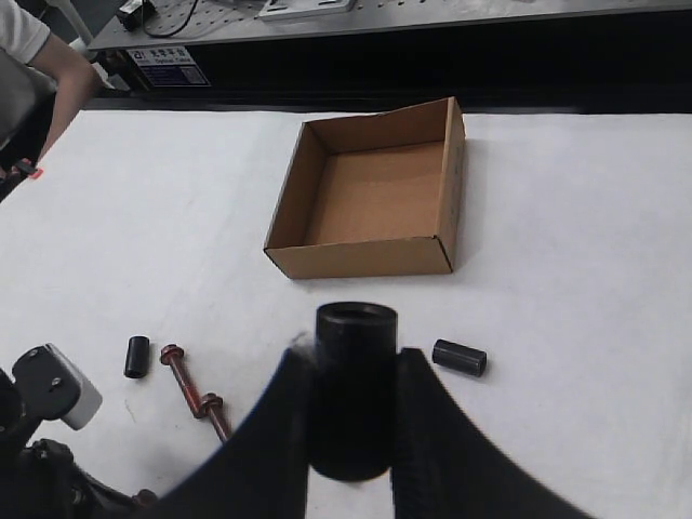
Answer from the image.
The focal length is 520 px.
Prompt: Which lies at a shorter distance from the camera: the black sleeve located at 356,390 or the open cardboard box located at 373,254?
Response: the black sleeve

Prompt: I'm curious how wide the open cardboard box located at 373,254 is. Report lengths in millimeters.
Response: about 157 mm

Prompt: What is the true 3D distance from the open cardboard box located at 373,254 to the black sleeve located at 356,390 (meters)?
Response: about 0.299 m

